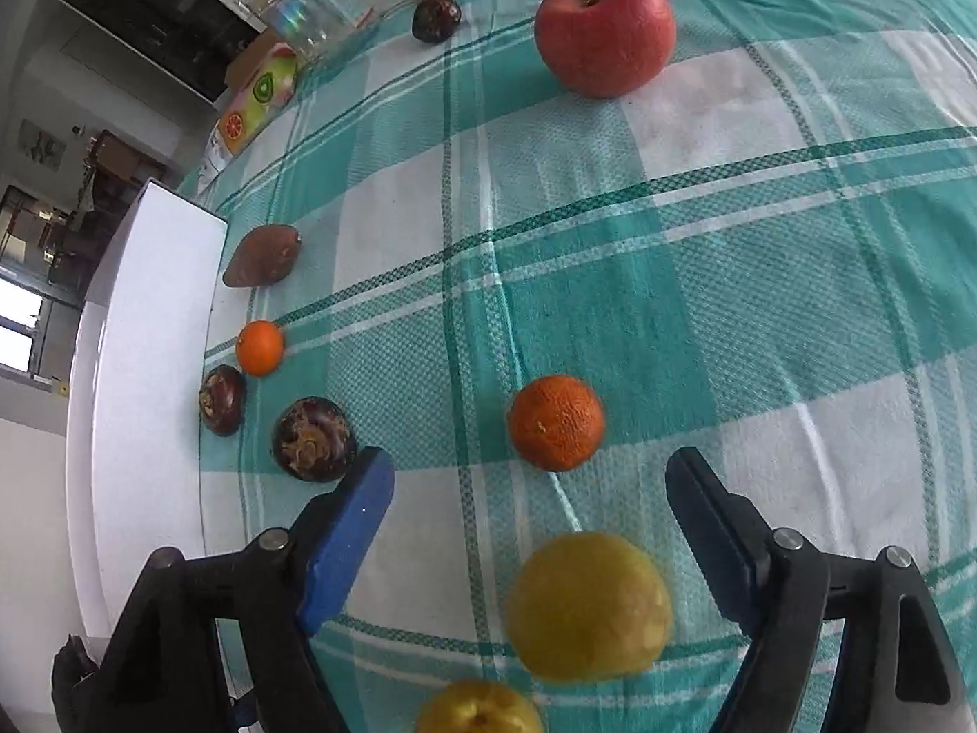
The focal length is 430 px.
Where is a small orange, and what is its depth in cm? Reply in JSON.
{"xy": [555, 420], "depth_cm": 13.1}
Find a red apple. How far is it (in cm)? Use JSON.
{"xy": [606, 27], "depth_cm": 14.1}
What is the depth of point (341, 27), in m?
0.304
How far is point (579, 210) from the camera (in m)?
0.173
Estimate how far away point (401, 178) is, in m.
0.228
